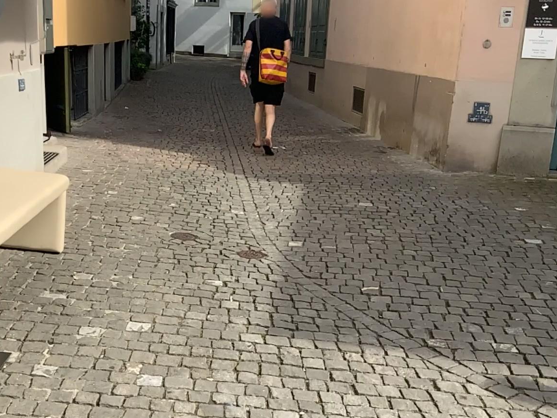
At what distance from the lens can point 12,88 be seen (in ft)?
15.8

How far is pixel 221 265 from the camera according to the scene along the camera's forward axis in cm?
475

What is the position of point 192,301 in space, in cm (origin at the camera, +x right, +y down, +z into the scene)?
(-45, 49, 407)

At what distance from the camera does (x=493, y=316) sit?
13.9ft

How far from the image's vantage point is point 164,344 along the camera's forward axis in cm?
345

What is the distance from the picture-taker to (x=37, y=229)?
4.33 metres

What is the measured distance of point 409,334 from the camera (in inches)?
154

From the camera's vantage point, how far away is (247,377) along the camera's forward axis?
10.5 feet

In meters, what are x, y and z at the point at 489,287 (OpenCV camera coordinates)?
(1.26, 0.47, 4.73)

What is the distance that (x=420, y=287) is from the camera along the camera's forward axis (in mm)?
4646

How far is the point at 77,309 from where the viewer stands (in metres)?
3.73
